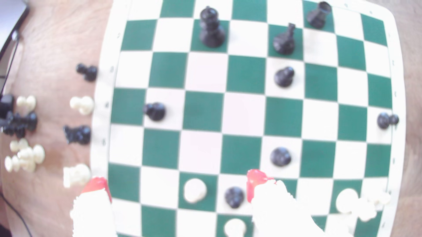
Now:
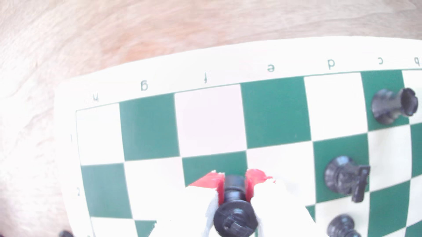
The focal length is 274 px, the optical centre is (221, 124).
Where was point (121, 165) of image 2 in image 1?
[155, 21]
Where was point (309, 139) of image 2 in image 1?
[266, 22]
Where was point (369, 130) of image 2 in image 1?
[304, 27]
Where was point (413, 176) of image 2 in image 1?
[339, 66]
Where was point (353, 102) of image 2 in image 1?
[295, 12]
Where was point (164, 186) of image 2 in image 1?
[179, 34]
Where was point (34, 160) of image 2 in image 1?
[85, 23]
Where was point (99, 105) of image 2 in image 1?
out of view
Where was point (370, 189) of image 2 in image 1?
[305, 61]
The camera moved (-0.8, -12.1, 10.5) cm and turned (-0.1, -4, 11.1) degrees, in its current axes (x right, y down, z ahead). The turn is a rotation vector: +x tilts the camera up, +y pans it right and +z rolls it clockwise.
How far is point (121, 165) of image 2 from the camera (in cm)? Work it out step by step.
Same point in image 1: (155, 21)
Lens distortion: too large to triangulate
Depth ~ 16.0 cm
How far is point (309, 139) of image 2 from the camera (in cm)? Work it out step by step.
Same point in image 1: (266, 22)
Lens distortion: too large to triangulate
Depth ~ 14.8 cm
